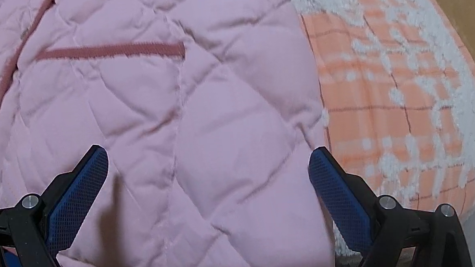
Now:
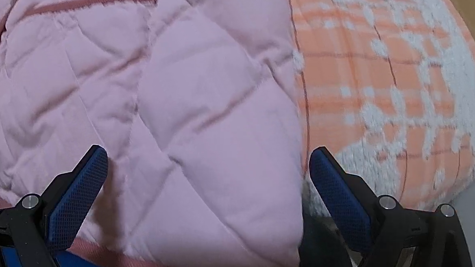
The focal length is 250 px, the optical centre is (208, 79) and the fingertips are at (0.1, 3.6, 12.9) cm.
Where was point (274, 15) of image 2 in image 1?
[306, 76]
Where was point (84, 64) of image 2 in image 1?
[113, 123]
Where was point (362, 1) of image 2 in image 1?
[380, 47]
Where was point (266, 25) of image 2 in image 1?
[299, 88]
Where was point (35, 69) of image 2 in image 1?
[57, 122]
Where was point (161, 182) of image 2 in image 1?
[205, 248]
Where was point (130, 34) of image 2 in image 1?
[161, 95]
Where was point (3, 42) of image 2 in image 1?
[15, 82]
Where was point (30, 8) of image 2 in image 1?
[44, 49]
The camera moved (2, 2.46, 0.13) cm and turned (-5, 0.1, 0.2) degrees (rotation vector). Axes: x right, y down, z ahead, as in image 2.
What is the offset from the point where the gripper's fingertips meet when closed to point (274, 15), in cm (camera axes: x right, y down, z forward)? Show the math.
In image 1: (306, 76)
Lens distortion: small
With the camera's turn undone = (306, 76) rotated by (5, -0.1, -0.2) degrees = (306, 54)
Parallax in y = 54 - 15 = 39 px
Pixels from centre = 54 - 79 = -25 px
Depth = (focal length · move down - pixels from centre · move ahead) / parallax = (250 · 2.46 - (-25) · 0.13) / 39 = (615 - (-3.25)) / 39 = 618.25 / 39 = 15.9 cm
Right of the camera ≈ 4.4 cm
Down from the camera ≈ -4.3 cm
From the fingertips = (right, down, depth) - fingertips = (4.4, -4.3, 15.9) - (0.1, 3.6, 12.9) = (4.3, -7.9, 3.0) cm
Between the fingers? no
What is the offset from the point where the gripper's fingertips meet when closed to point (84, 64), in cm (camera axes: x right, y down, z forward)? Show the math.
In image 1: (113, 123)
Lens distortion: too large to triangulate
Depth ≈ 14.7 cm
Right of the camera ≈ -8.0 cm
Down from the camera ≈ -1.0 cm
From the fingertips = (right, down, depth) - fingertips = (-8.0, -1.0, 14.7) - (0.1, 3.6, 12.9) = (-8.1, -4.6, 1.8) cm
Between the fingers? no
